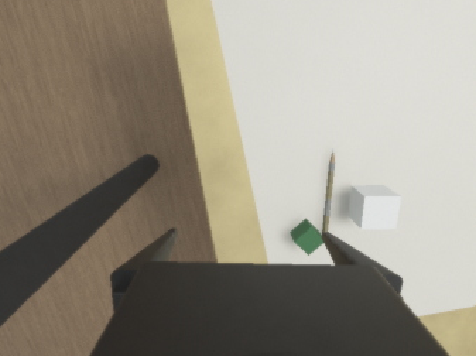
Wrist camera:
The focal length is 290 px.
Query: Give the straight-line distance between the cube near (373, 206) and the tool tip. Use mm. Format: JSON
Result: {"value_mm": 218}
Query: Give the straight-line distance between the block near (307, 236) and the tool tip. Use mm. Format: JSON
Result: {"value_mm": 205}
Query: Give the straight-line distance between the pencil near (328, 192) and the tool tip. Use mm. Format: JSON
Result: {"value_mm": 220}
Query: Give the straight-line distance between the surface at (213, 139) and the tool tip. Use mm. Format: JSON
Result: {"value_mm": 200}
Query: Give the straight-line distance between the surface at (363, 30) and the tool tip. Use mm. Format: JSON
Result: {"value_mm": 273}
